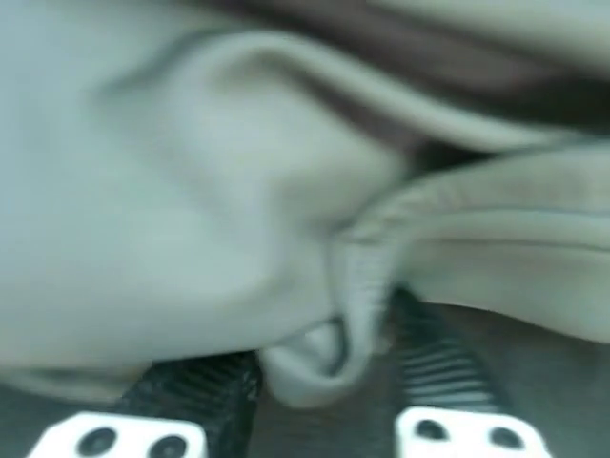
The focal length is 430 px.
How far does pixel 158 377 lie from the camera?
106 millimetres

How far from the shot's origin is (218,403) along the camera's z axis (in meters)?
0.100

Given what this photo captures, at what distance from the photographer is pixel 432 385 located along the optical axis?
103 millimetres

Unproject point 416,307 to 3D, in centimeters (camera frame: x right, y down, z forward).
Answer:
(3.1, 2.4, 13.2)

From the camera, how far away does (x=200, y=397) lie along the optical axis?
0.101 metres

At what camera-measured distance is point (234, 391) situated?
10.4 centimetres

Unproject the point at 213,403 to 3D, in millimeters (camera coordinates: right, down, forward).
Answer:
(-24, 40, 100)

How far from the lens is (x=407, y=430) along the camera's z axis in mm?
86

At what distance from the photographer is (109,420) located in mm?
87

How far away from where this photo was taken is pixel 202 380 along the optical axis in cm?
10.7

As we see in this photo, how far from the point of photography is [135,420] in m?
0.088

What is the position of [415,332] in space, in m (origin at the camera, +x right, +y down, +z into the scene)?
(0.028, 0.029, 0.122)
